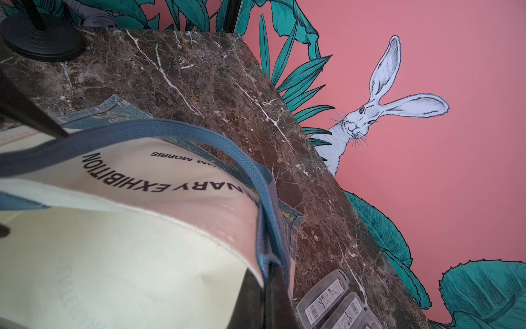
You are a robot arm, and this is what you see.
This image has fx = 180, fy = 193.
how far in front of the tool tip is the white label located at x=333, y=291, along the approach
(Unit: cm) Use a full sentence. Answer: For the fingertips to be even with the white label located at x=333, y=291, the arm must advance 17.4 cm.
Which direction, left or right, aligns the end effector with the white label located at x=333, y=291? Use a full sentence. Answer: Horizontally, the white label located at x=333, y=291 is offset from the gripper to the right.
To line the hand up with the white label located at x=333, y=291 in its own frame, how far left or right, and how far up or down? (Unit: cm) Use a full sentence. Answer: The gripper should go 14.9 cm to the right and 29.5 cm down.
